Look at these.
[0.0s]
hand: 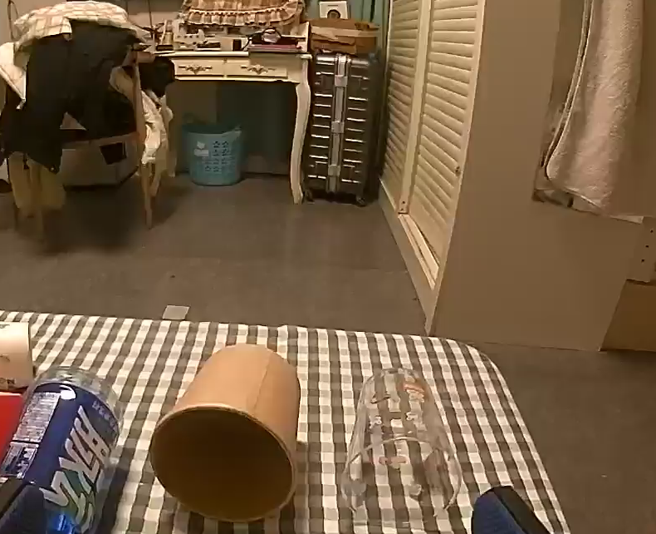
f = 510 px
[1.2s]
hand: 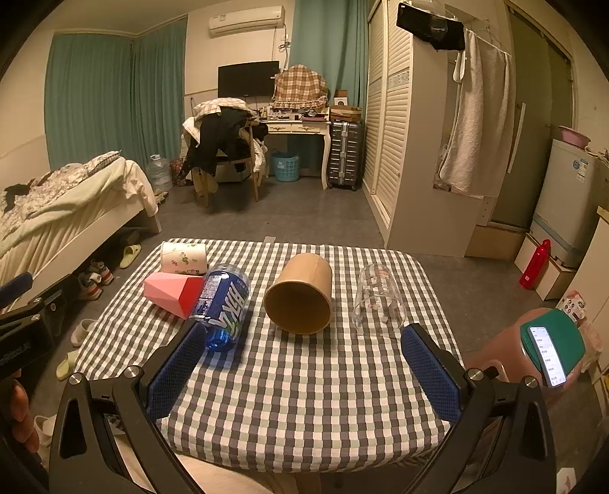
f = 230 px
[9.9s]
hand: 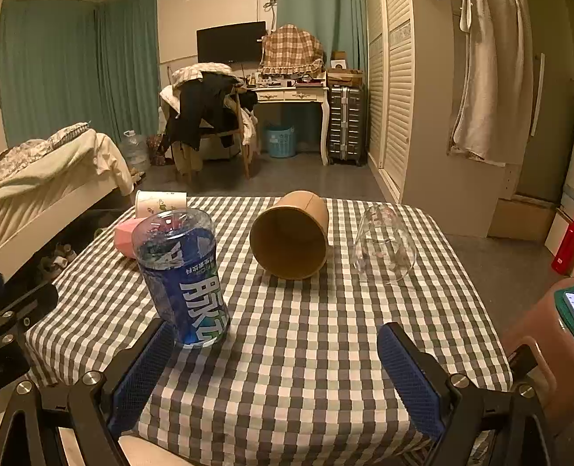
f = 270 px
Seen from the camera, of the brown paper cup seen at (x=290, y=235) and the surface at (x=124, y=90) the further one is the surface at (x=124, y=90).
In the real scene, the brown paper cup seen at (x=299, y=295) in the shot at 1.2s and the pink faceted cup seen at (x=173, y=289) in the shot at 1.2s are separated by 184 millimeters, point to point.
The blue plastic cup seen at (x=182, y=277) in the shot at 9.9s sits 190 millimeters from the camera.
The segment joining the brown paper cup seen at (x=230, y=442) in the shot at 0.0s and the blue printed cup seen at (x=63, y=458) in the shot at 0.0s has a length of 120 millimeters.
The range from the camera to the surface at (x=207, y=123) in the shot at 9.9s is 1626 millimeters.
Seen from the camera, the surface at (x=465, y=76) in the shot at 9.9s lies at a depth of 913 millimeters.
